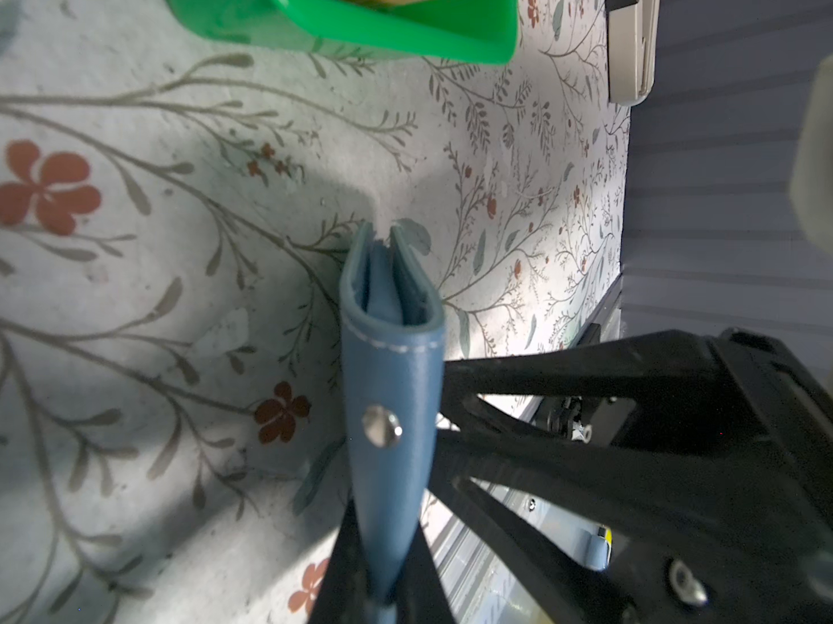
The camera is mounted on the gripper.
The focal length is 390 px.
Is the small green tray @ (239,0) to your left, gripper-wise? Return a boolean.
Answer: true
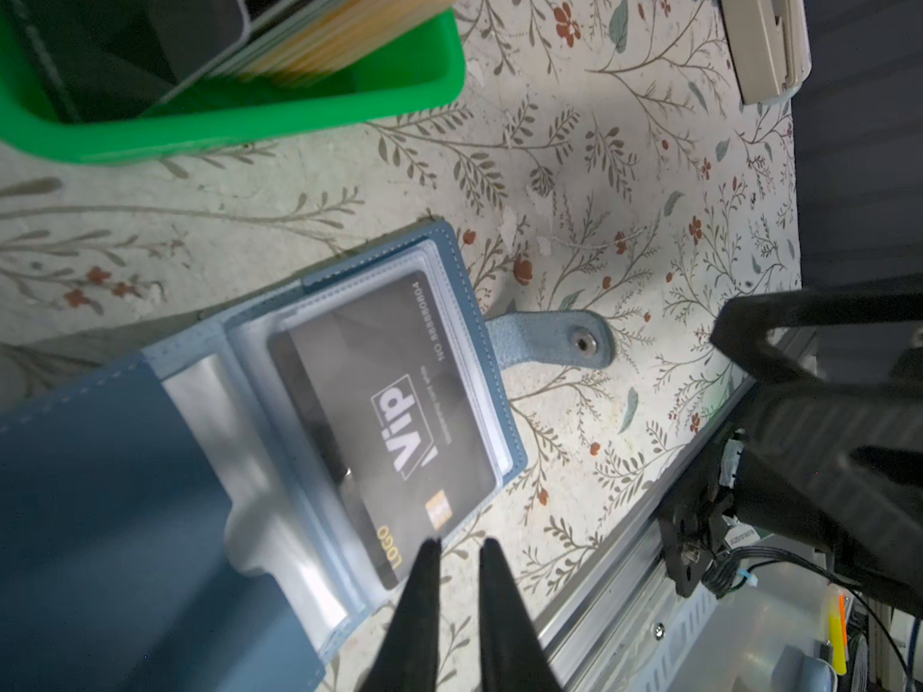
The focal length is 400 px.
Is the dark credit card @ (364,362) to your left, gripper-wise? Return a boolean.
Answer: true
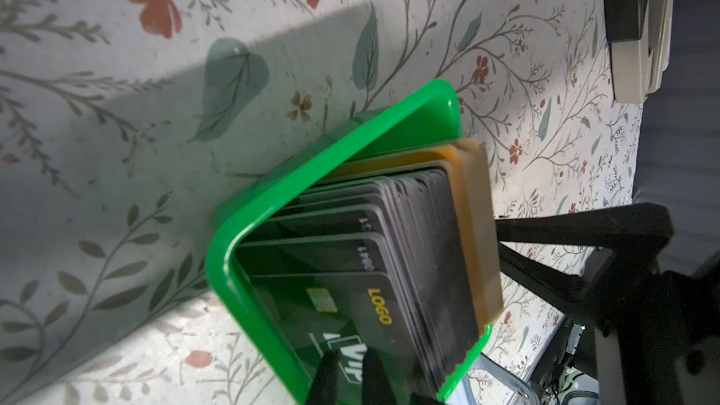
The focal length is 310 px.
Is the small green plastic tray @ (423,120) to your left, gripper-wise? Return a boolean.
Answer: false
